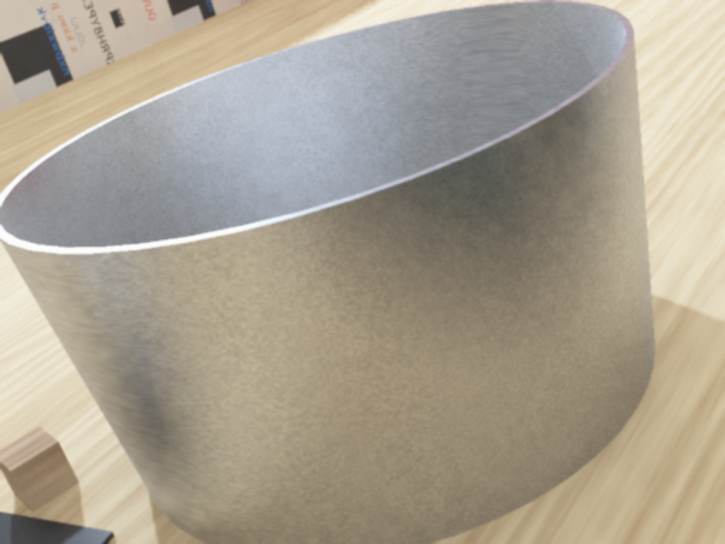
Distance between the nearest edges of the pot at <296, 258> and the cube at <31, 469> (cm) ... 2.5
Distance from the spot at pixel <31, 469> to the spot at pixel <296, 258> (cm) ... 18.4
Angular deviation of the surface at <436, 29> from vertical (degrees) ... 5
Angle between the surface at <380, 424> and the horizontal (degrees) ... 85
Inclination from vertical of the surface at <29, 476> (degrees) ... 0
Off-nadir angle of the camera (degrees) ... 66
